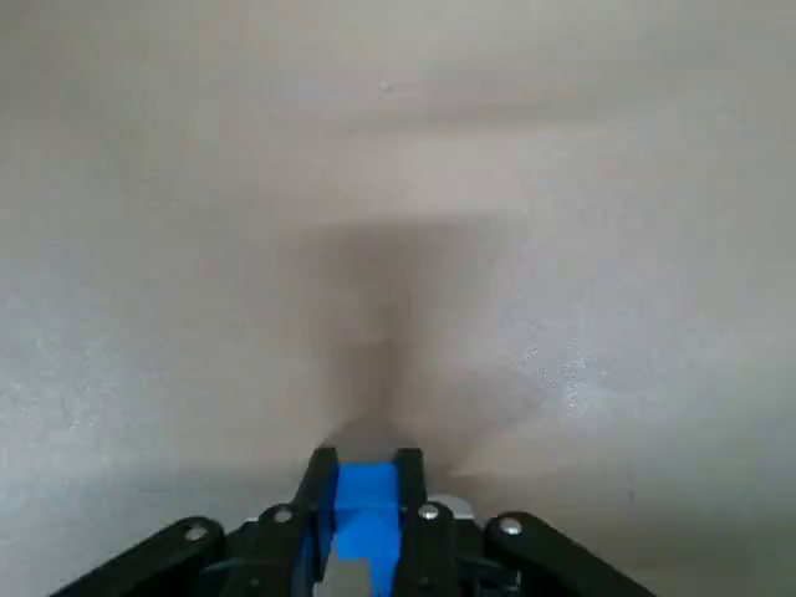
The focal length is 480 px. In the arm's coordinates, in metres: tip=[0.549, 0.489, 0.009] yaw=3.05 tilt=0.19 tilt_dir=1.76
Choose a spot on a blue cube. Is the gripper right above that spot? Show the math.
Blue cube: pixel (365, 519)
Where the gripper would land: (373, 469)
Gap right in the picture ≈ -0.002 m
Gap up in the picture ≈ 0.002 m
Picture right, in the arm's axes = (cos(yaw), sin(yaw)) = (cos(3.05), sin(3.05)) = (-0.996, 0.091)
Picture up, in the arm's axes = (-sin(yaw), cos(yaw)) = (-0.091, -0.996)
Move = gap right × picture right + gap up × picture up = -0.002 × (-0.996, 0.091) + 0.002 × (-0.091, -0.996) = (0.002, -0.002) m
New position = tip + move = (0.549, 0.489) + (0.002, -0.002) = (0.551, 0.487) m
Distance to move = √(0.002² + (-0.002)²) = 0.003 m
Lined up (within 0.02 m)? 0.003 < 0.02, so yes
